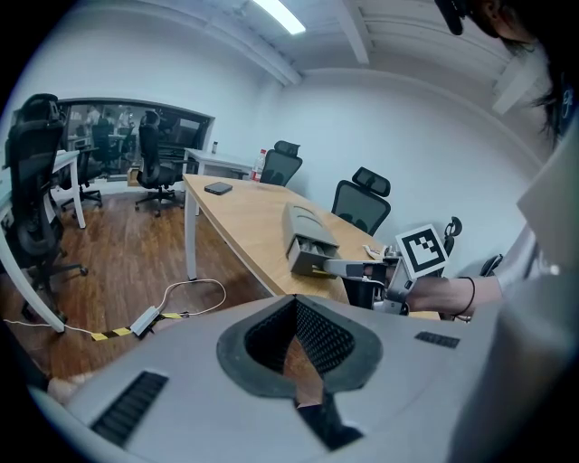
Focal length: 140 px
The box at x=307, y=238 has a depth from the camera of thirty centimetres.
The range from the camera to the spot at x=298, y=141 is one hundred eighty-six centimetres.
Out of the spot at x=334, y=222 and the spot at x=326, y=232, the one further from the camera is the spot at x=334, y=222.
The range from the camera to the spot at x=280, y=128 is one hundred ninety-eight centimetres.
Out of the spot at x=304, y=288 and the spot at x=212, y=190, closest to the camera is the spot at x=304, y=288.
